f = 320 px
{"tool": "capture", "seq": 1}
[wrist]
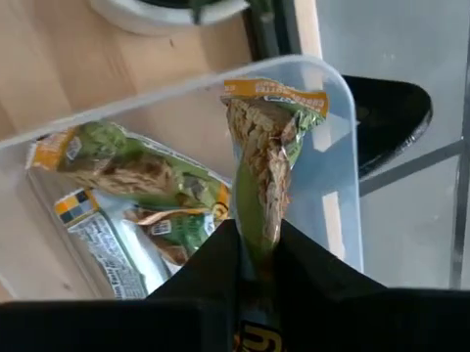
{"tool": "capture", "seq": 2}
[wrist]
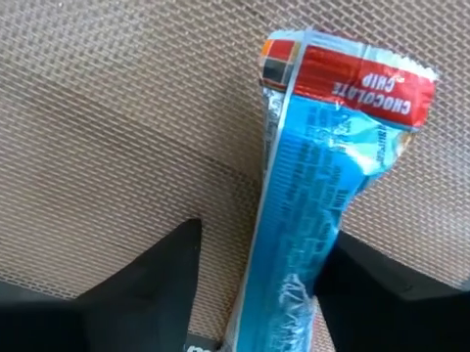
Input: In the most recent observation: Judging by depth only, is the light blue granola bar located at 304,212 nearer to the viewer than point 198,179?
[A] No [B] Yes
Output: B
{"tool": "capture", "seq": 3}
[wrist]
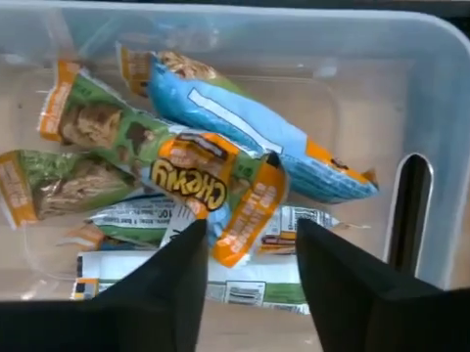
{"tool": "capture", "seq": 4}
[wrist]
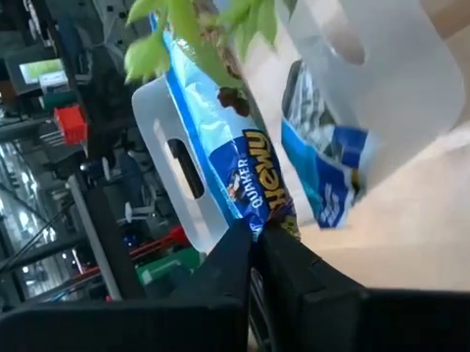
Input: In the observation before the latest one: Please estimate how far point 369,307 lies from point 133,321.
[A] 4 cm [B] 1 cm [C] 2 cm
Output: A
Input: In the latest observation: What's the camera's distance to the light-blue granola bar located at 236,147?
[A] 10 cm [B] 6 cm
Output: A
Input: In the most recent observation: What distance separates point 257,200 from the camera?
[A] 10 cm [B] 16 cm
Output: A
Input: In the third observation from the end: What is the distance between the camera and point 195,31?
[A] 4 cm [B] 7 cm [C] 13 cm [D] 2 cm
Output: B
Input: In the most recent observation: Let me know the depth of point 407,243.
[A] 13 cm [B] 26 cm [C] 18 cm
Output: C
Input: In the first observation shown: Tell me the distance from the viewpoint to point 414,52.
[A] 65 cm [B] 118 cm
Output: B
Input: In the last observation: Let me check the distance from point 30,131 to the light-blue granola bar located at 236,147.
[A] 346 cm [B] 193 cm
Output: A
